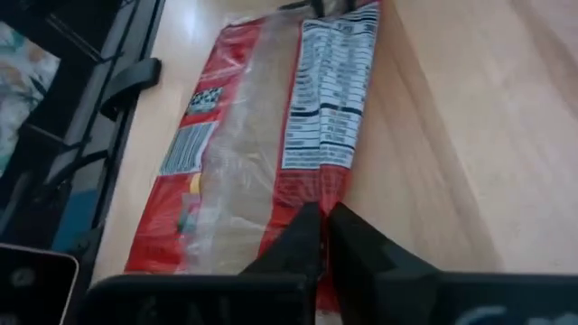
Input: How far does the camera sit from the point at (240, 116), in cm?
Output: 13 cm
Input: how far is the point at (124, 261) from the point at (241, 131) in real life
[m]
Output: 0.08 m
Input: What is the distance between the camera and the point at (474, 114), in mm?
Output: 97 mm
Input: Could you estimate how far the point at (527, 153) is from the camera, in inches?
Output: 3 in
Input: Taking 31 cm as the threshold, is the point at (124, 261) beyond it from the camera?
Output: no
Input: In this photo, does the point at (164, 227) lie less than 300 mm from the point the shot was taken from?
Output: yes
